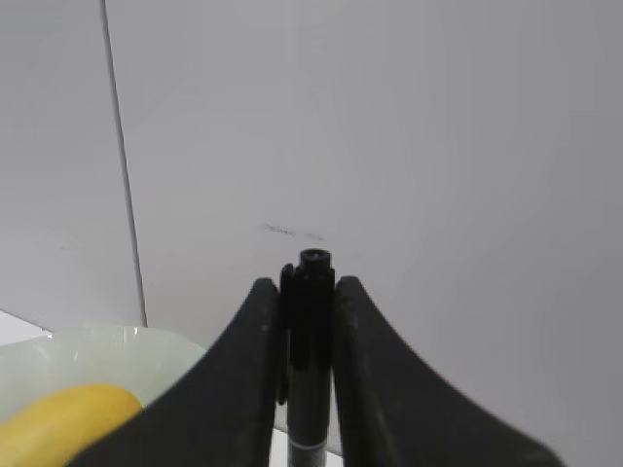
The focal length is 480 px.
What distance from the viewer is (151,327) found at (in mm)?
399

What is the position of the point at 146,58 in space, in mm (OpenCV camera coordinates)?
(-109, -103, 315)

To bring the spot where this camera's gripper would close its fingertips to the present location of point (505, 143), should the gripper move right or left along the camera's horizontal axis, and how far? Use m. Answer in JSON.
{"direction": "right", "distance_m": 0.092}

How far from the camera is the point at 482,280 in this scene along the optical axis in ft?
0.834

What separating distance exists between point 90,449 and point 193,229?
29.0cm

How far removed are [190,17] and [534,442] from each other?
0.291m

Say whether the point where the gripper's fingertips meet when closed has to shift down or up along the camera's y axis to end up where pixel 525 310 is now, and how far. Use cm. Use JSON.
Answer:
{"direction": "down", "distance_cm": 2.4}

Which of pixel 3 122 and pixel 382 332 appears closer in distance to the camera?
pixel 382 332

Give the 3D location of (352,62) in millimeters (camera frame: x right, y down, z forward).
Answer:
(21, -80, 251)

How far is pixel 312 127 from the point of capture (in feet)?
0.896

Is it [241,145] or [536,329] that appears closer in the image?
[536,329]

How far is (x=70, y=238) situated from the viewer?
41.4 cm

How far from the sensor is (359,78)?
0.825 feet

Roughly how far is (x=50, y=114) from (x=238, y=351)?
36.5 cm

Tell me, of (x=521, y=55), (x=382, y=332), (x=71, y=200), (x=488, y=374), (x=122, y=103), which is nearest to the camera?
(x=382, y=332)

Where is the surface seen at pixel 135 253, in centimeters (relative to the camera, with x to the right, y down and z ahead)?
(-14.0, 3.0, 37.9)

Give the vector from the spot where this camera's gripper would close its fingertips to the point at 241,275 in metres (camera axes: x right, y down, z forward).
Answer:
(-0.049, 0.017, 0.212)

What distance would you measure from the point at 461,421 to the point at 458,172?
193 millimetres

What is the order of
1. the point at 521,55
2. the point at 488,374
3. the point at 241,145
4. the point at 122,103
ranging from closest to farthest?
the point at 521,55 → the point at 488,374 → the point at 241,145 → the point at 122,103

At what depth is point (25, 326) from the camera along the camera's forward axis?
485mm

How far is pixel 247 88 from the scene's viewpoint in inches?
11.23

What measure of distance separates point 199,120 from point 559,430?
0.277 meters

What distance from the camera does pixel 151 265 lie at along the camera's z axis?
1.228 feet

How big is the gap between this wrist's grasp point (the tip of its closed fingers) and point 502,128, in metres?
0.154

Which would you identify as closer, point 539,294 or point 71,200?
point 539,294

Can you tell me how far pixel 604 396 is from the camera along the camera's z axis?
24.3 cm
